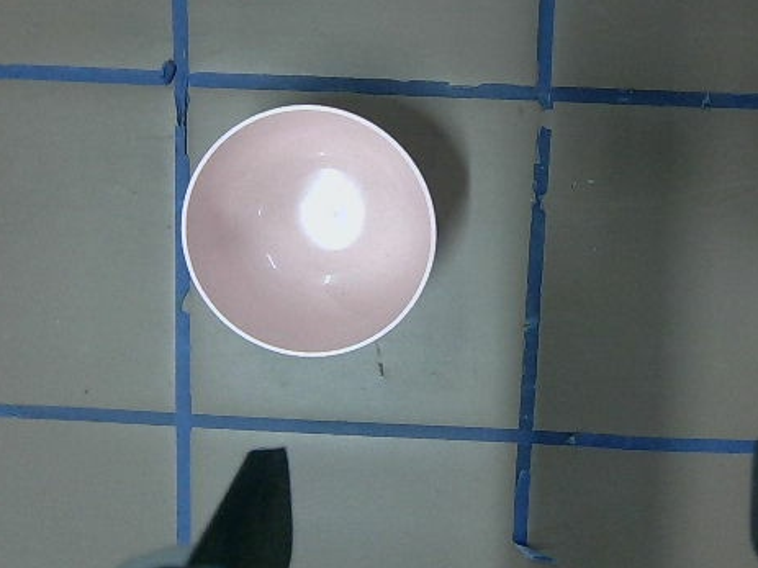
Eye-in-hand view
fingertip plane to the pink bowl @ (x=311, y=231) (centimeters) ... 35
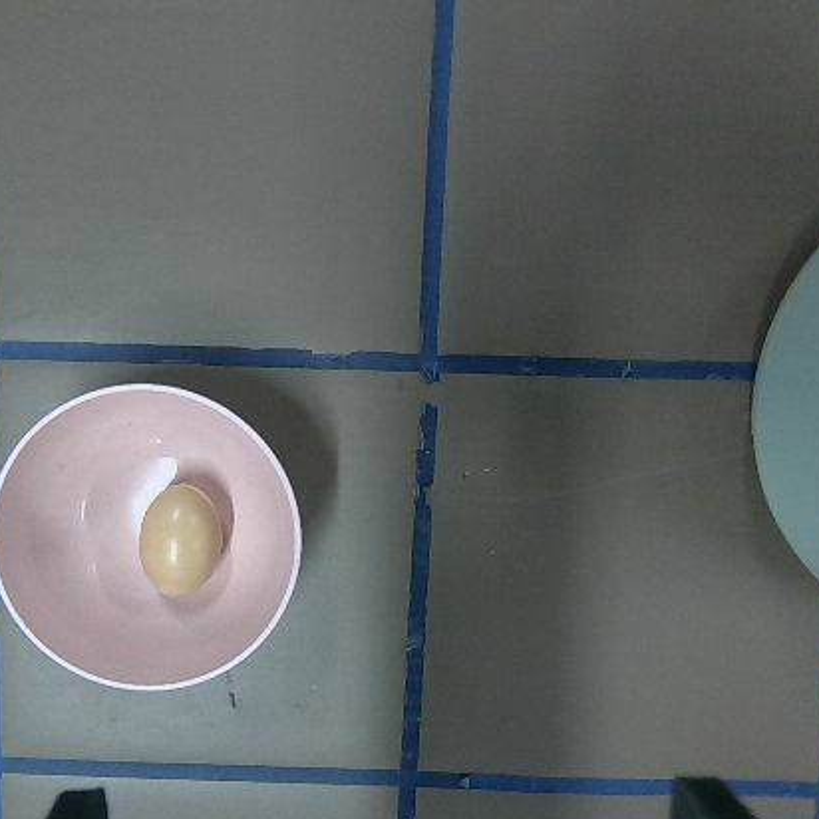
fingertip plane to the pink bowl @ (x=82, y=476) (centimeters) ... 34
